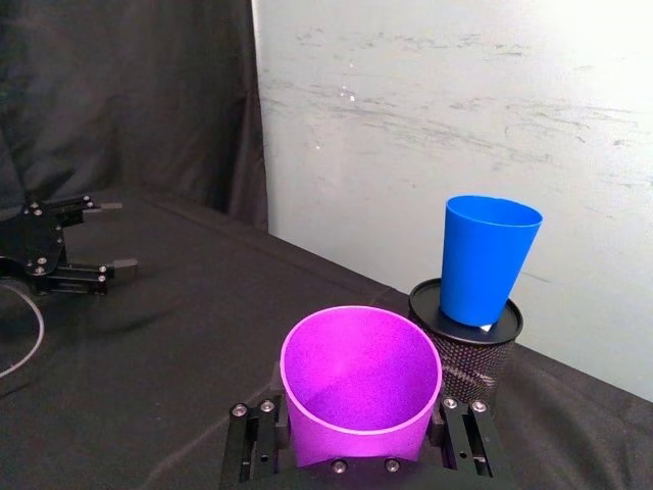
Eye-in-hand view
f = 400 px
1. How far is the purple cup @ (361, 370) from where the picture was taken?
16.8cm.
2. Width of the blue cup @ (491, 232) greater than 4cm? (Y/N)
Y.
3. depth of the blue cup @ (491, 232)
24.7cm.
